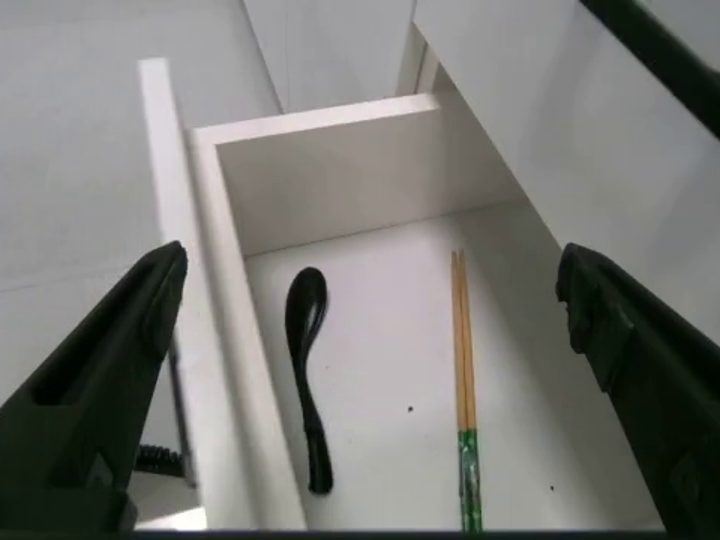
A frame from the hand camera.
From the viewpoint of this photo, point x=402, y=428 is 14.5 in away.
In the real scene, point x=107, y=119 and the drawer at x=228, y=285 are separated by 38.4 in, point to point.
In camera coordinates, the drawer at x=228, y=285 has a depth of 10.1 in.
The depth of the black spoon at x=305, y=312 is 15.5 in.
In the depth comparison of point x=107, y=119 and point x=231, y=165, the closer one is point x=231, y=165.
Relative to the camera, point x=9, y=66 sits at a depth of 43.1 in.
